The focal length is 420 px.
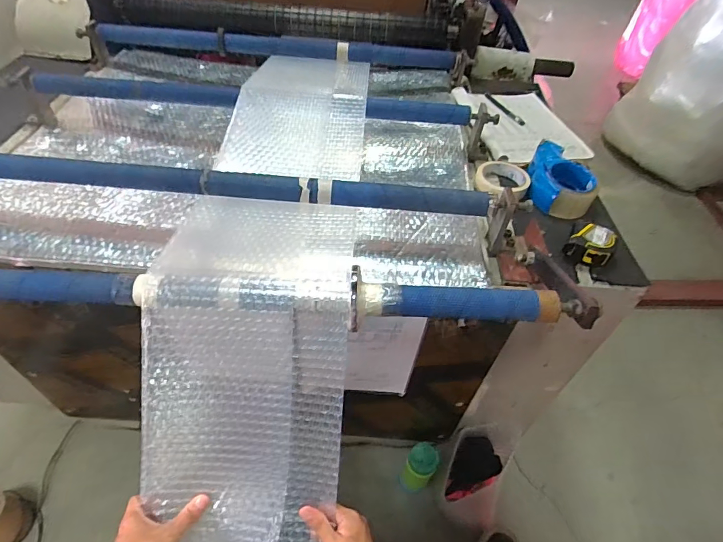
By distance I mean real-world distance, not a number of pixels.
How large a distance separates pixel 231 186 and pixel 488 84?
821mm

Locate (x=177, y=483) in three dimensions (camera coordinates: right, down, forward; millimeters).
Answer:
(-216, 250, 495)

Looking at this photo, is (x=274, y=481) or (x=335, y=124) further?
(x=335, y=124)

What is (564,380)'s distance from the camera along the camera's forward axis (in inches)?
32.15

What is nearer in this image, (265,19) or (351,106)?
(351,106)

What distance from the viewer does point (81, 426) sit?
114.9 centimetres

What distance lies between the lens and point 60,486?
108.1 cm

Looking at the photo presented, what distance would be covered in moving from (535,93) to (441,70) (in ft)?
0.785

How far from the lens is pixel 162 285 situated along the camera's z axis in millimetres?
470

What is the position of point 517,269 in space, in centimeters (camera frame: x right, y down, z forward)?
(23.4, -0.2, 63.5)

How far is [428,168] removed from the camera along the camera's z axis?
31.54 inches

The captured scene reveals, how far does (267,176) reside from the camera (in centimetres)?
60.0

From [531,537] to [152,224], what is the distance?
121.2 cm

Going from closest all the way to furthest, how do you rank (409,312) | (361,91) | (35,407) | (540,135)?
(409,312) → (361,91) → (540,135) → (35,407)

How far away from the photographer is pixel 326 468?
1.630 ft

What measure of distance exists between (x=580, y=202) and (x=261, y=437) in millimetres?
633

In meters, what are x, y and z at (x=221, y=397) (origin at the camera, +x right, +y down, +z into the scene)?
(-0.163, 0.146, 0.489)

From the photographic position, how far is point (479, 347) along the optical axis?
0.715 metres

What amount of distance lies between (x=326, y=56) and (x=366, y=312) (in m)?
0.731

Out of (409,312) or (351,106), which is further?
(351,106)

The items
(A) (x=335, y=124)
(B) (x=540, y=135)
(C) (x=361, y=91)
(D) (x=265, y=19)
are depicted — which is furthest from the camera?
(D) (x=265, y=19)

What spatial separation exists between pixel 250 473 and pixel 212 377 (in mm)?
122

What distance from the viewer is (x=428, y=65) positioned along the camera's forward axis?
1082 millimetres
